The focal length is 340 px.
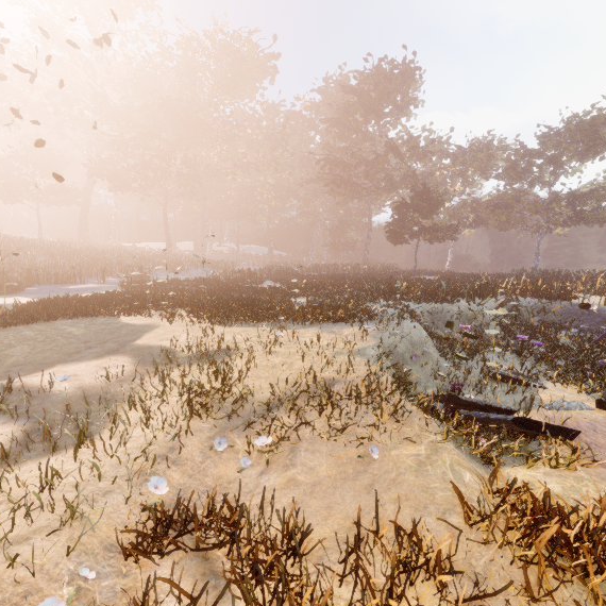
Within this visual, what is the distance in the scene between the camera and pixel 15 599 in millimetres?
2719

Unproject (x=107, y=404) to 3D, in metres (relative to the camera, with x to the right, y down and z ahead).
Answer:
(-3.48, 1.81, 5.95)

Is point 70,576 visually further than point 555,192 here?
No

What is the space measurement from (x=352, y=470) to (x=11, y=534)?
384cm

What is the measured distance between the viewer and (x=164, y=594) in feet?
10.0

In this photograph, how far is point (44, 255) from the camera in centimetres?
3086

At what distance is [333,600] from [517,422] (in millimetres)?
4555

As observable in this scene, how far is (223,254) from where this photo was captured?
257ft

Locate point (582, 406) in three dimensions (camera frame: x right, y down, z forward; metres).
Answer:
(5.98, 2.23, 7.45)

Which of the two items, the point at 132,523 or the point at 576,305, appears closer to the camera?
the point at 132,523

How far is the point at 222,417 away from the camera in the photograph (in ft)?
16.8

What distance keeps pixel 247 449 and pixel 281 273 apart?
95.7 feet

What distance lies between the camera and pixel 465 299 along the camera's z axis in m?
17.4

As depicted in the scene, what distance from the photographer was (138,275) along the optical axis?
2608 cm

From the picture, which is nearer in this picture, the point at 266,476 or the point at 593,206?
the point at 266,476

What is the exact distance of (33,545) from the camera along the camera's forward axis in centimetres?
293

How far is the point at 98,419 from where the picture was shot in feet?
18.1

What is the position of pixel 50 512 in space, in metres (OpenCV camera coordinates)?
(-2.67, 2.22, 3.50)

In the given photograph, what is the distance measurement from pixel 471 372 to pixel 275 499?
737 centimetres

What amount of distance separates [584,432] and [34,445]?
9254 millimetres

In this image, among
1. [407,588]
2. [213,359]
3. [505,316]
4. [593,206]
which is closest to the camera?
[407,588]

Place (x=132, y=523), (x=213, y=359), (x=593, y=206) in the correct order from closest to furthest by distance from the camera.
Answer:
(x=132, y=523) → (x=213, y=359) → (x=593, y=206)

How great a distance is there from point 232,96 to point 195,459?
5886cm
